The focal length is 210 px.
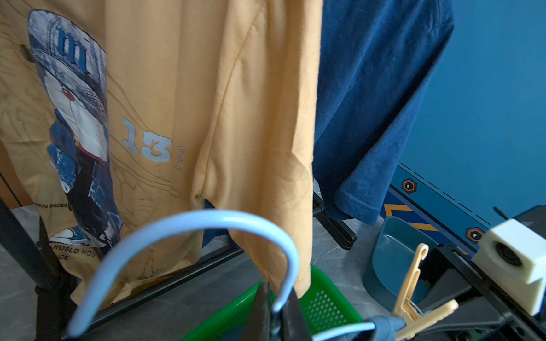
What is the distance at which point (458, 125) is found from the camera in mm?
550

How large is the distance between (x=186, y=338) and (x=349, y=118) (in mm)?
330

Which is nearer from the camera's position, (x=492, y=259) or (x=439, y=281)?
(x=492, y=259)

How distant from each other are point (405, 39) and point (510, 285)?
224mm

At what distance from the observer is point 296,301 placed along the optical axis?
79 mm

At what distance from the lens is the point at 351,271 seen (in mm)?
512

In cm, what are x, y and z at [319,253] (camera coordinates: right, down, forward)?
(11.7, 19.6, 52.7)

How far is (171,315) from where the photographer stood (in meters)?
0.36

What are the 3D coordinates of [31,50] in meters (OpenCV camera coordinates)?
(-0.260, -0.121, 0.234)

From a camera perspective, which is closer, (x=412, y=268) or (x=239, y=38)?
(x=239, y=38)

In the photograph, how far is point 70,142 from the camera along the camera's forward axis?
0.978 ft

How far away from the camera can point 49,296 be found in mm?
314

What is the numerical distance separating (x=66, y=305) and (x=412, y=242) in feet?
2.50

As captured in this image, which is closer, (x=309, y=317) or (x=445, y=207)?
(x=309, y=317)

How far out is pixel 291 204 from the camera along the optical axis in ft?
0.45

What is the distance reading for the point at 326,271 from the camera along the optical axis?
496 millimetres

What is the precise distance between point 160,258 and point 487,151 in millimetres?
738

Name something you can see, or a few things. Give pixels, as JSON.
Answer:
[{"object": "pale blue hanger", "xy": [194, 216]}]
